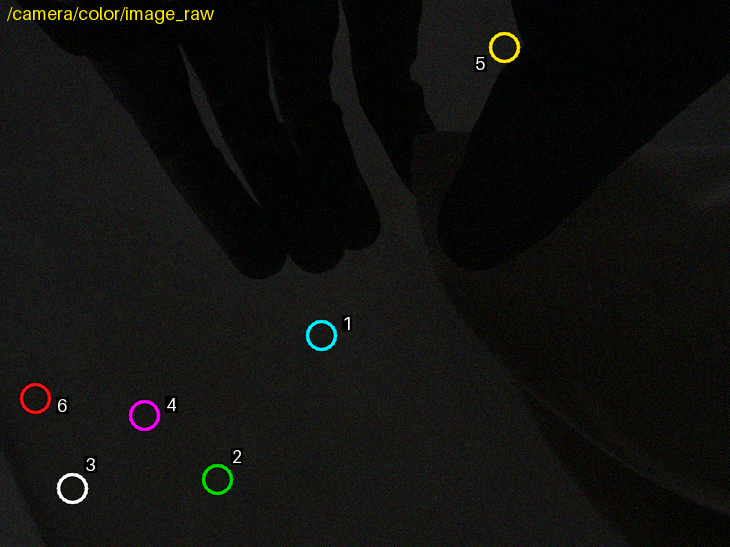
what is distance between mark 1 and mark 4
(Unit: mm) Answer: ~248 millimeters
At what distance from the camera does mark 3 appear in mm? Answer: ~550 millimeters
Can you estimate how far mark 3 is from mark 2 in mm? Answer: ~177 millimeters
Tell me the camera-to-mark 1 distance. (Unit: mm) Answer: ~606 millimeters
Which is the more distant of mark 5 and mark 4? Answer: Mark 5
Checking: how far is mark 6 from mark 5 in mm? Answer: ~882 millimeters
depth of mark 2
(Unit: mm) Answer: ~560 millimeters
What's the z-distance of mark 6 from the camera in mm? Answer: ~572 millimeters
